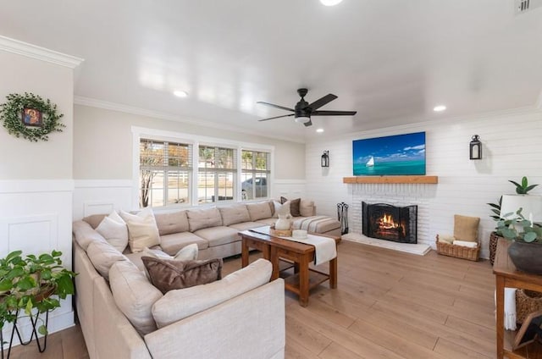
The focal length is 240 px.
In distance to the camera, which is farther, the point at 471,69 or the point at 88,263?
the point at 471,69

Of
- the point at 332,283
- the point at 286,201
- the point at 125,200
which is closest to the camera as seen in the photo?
the point at 332,283

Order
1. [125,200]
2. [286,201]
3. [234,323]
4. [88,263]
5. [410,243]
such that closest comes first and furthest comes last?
[234,323] < [88,263] < [125,200] < [410,243] < [286,201]

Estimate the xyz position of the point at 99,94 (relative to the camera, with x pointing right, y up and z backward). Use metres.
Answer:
(-2.27, 1.13, -3.17)

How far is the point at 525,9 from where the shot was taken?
1.58 m

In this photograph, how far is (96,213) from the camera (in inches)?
135

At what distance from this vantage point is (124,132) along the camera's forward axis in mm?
3705

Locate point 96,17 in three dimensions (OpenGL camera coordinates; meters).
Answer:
(-1.23, 1.15, -1.69)

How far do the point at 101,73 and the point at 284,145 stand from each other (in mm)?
4331

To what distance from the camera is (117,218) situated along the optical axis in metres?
3.01

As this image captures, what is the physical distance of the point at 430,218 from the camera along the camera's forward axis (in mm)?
4684

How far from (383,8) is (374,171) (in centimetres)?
416

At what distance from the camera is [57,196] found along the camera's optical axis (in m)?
2.27

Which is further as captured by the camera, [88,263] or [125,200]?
[125,200]

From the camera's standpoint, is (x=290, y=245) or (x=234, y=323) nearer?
(x=234, y=323)

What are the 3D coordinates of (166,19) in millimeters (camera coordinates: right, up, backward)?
(-740, 1136, -1689)

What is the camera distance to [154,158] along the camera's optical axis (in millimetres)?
4113

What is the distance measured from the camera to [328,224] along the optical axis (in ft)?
16.3

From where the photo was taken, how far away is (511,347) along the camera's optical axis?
6.20 ft

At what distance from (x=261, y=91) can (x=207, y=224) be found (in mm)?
2455

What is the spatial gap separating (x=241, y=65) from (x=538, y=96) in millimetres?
4013

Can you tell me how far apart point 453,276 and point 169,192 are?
4.62 metres

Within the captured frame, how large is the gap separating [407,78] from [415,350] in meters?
2.67
